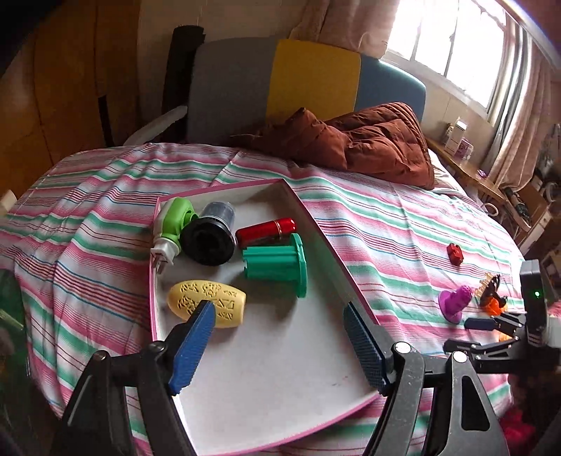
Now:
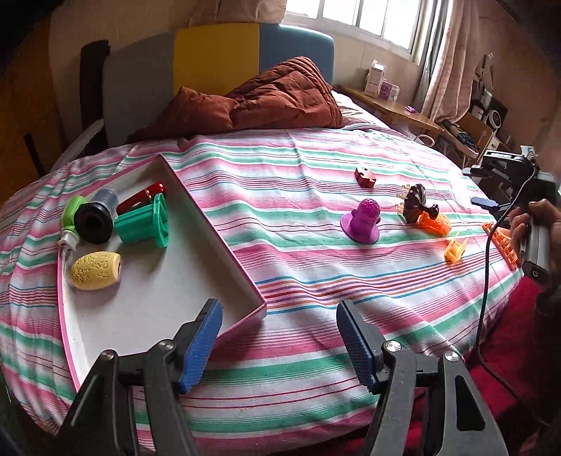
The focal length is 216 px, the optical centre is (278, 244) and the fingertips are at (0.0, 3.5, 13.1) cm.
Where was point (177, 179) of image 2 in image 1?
[311, 219]
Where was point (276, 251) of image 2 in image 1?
[399, 323]
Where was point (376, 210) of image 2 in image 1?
[470, 298]
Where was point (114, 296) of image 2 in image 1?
[229, 340]
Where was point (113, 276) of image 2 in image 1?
[238, 321]
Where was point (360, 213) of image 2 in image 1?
[458, 297]
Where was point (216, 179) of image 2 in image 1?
[343, 230]
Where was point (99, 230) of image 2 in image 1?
[212, 252]
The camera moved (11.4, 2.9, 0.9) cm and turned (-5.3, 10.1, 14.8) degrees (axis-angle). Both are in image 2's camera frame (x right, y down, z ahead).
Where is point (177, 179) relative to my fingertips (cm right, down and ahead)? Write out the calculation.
Match in image 1: (311, 219)
Lens distortion: too large to triangulate
Depth ≈ 24.4 cm
Right of the camera ≈ -12.9 cm
Down from the camera ≈ -8.3 cm
From the fingertips = (right, down, depth) - fingertips = (-12.9, -8.3, 24.4) - (0.0, 3.5, 13.1) = (-12.9, -11.8, 11.3) cm
Between the fingers? no
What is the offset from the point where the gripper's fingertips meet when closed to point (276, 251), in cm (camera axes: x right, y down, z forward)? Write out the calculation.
Match in image 1: (399, 323)
Lens distortion: too large to triangulate
Depth ≈ 22.1 cm
Right of the camera ≈ -0.3 cm
Down from the camera ≈ 0.6 cm
From the fingertips = (right, down, depth) - fingertips = (-0.3, 0.6, 22.1) - (0.0, 3.5, 13.1) = (-0.3, -2.9, 9.0) cm
Between the fingers? no
